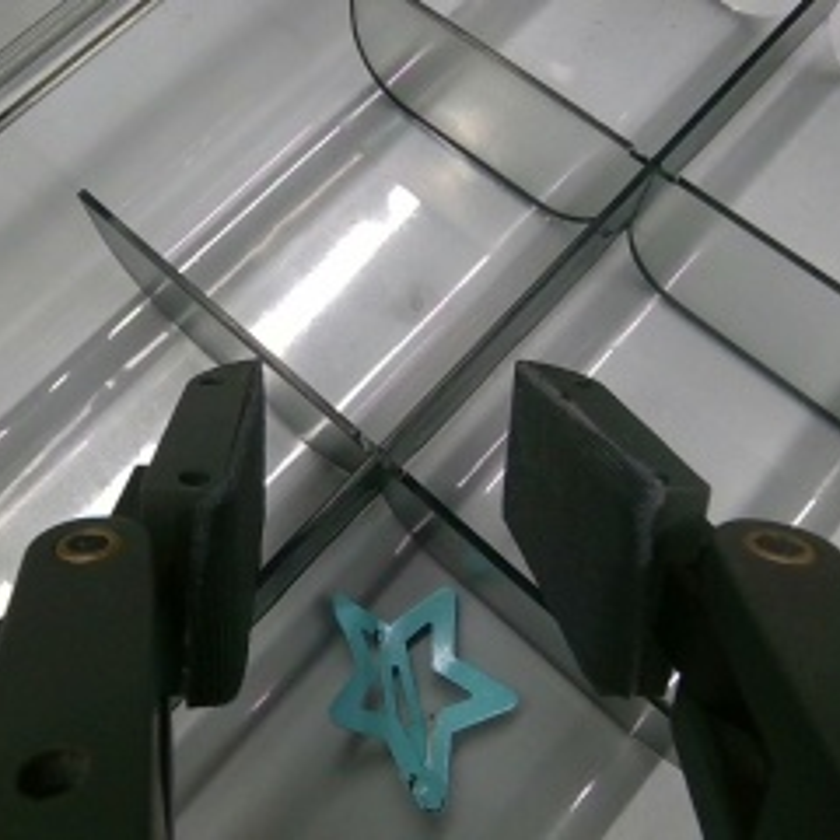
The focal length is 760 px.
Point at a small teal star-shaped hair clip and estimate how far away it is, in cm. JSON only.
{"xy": [421, 743], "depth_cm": 10.4}
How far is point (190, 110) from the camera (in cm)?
14.7
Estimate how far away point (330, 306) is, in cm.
13.2
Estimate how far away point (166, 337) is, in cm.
13.1
